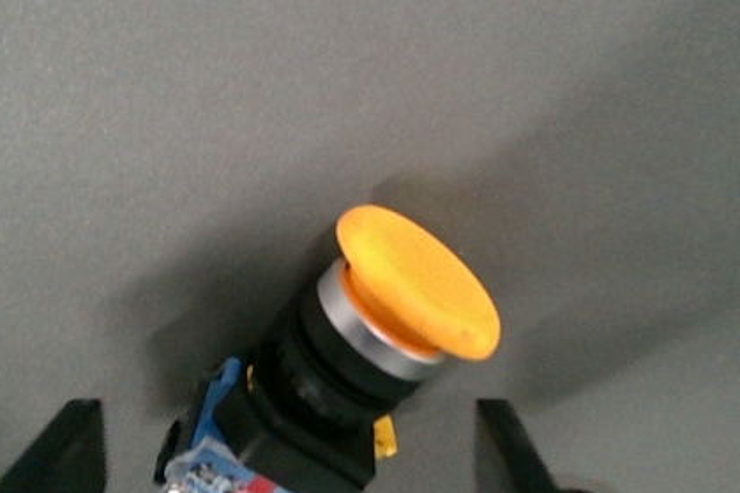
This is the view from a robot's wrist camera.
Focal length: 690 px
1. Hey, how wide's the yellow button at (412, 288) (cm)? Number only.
2.1
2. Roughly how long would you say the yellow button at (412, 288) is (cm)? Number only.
3.7
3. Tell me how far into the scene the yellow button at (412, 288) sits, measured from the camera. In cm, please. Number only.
12.2
